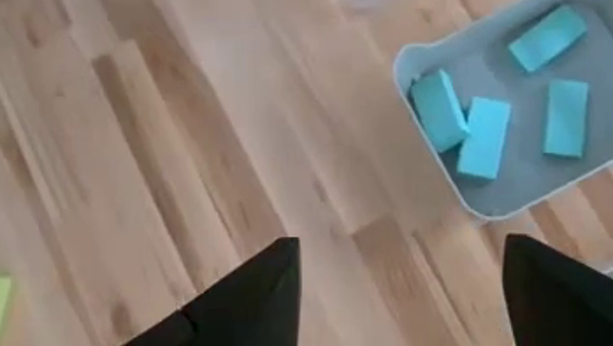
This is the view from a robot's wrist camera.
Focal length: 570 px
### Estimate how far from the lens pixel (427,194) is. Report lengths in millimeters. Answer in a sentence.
The distance from the camera to pixel (427,194) is 457mm.

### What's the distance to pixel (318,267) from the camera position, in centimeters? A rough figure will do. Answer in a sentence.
Along the camera's viewing axis, pixel (318,267) is 46cm out.

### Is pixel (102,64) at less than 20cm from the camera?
No.

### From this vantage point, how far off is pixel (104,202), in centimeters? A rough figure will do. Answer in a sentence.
Pixel (104,202) sits 50cm from the camera.

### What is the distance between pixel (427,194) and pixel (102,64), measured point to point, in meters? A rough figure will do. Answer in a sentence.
The Euclidean distance from pixel (427,194) to pixel (102,64) measures 0.31m.

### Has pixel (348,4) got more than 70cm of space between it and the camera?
No.

